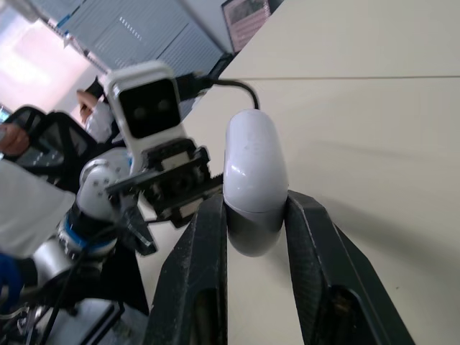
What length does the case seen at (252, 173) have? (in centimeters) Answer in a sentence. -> The estimate for the length of the case seen at (252, 173) is 5.5 cm.
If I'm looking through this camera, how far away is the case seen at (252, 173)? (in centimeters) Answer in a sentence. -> Measured from the camera, the case seen at (252, 173) is 8.3 cm away.
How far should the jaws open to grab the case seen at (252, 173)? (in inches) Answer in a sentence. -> The estimated width of the case seen at (252, 173) is 0.8 in.
